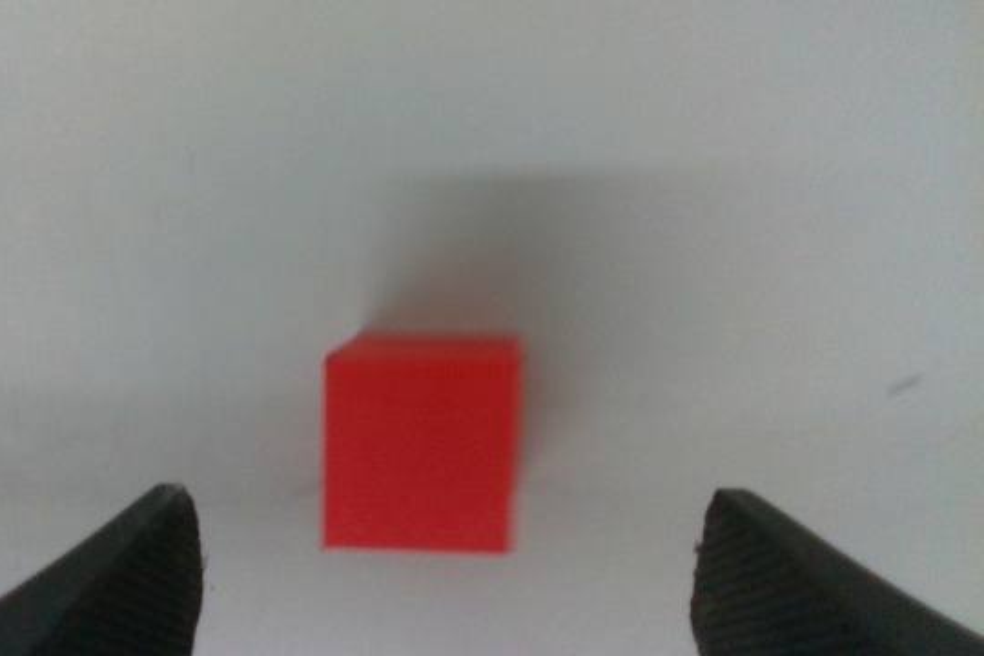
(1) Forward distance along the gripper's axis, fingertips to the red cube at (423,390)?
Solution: 6.7 cm
